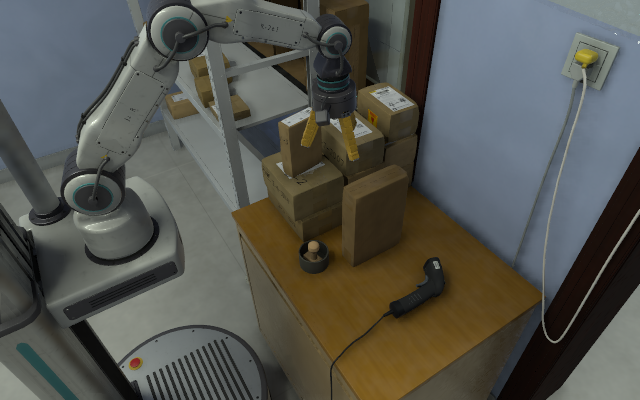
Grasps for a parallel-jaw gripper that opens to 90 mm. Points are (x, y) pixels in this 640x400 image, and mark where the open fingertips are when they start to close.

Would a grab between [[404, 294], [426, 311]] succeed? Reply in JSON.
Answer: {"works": true}

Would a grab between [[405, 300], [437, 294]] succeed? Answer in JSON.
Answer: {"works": false, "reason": "too_narrow"}

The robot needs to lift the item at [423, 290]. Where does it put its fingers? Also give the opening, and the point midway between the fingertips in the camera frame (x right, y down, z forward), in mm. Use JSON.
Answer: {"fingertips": [[407, 288], [436, 307]], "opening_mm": 88, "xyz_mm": [264, 253, 1143]}

